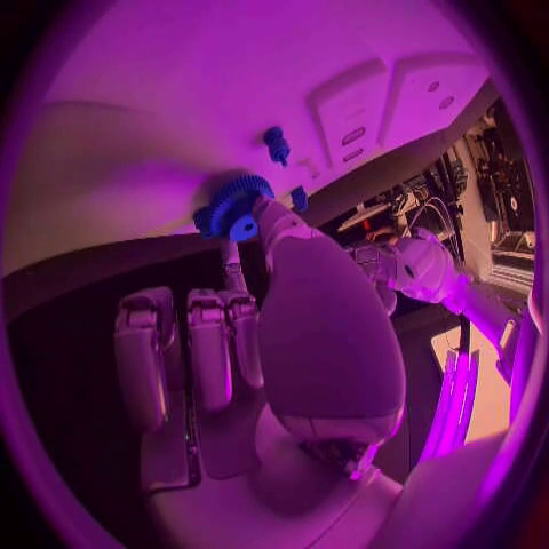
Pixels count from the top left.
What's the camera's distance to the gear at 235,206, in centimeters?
12.9 cm
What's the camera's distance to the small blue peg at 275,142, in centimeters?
8.8 cm
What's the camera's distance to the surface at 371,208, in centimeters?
126.3 cm
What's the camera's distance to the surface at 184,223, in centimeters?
14.6 cm
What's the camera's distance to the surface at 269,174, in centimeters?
13.8 cm
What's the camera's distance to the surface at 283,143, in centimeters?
8.8 cm
